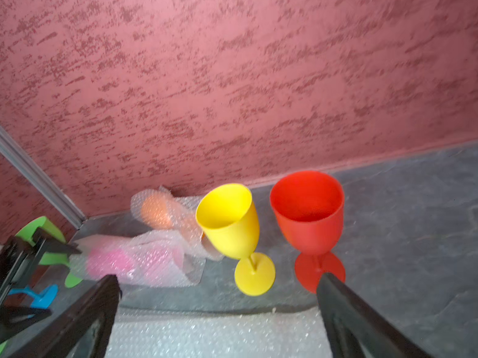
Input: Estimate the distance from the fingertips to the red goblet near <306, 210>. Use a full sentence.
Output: The separation between the fingertips and the red goblet near <306, 210> measures 24.9 centimetres.
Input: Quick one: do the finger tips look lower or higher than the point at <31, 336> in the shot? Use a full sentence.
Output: The finger tips are higher in the shot.
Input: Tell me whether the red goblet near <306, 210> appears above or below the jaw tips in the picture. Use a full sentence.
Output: The red goblet near <306, 210> appears above the jaw tips in the picture.
